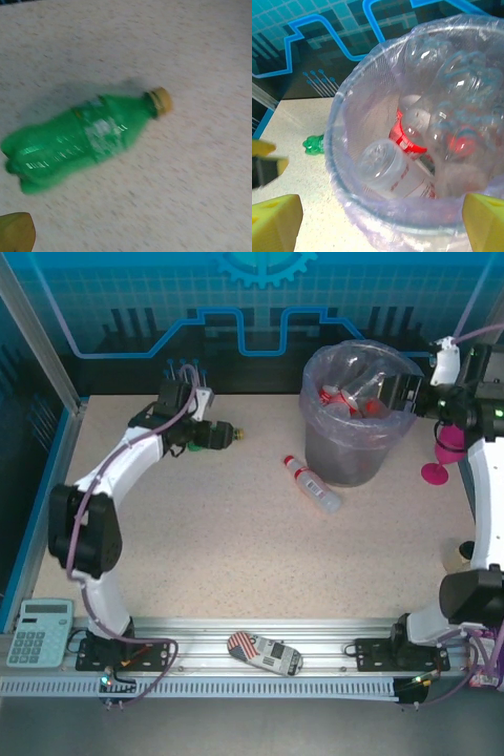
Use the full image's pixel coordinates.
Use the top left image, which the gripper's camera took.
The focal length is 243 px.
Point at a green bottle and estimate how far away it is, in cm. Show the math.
Location: (79, 142)
Edges: (8, 171), (168, 91)
Size in pixels = sqrt((168 - 8)**2 + (171 - 91)**2) = 179 px
Physical size ~ 16.1 cm
Depth = focal length * physical size / size in pixels = 243 * 16.1 / 179 = 21.9 cm
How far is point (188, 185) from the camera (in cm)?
26.7
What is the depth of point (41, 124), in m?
0.21
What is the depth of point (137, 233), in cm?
24.5
